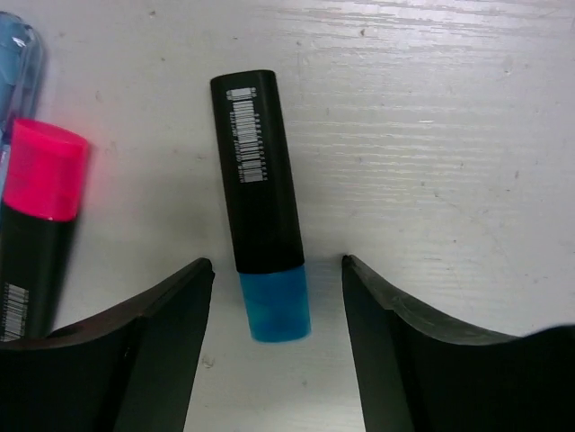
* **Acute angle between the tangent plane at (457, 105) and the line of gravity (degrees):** 90
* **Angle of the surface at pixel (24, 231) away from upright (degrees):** 87
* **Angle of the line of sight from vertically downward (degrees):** 16
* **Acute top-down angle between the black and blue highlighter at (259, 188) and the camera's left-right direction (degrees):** 83
